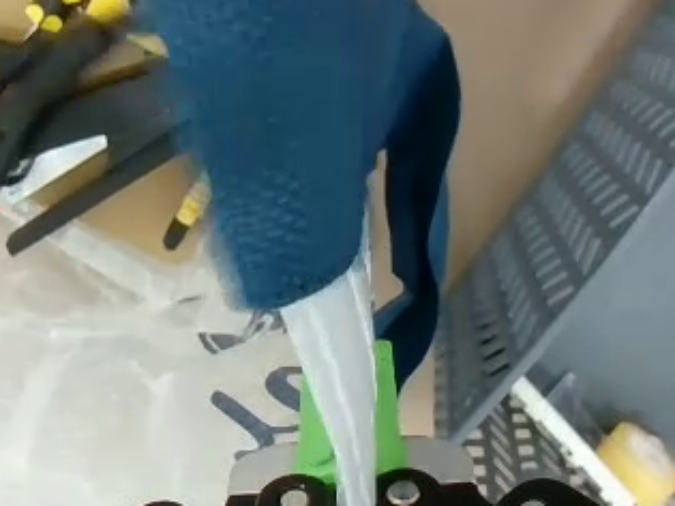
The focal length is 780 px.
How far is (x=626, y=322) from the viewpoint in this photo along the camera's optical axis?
1.237ft

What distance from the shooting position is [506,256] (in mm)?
318

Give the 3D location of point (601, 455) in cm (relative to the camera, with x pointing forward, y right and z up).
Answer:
(37.2, 13.4, -10.3)

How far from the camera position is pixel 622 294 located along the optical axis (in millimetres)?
372

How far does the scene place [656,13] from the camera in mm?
319

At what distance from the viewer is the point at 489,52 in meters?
0.331

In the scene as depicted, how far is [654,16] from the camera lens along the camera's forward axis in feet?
1.047

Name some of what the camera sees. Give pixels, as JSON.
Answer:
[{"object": "navy strap handle", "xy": [283, 97]}]

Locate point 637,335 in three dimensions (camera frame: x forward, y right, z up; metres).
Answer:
(0.379, 0.154, -0.043)

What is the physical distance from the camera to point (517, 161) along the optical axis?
34.6 centimetres

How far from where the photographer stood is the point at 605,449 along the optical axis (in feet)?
1.231
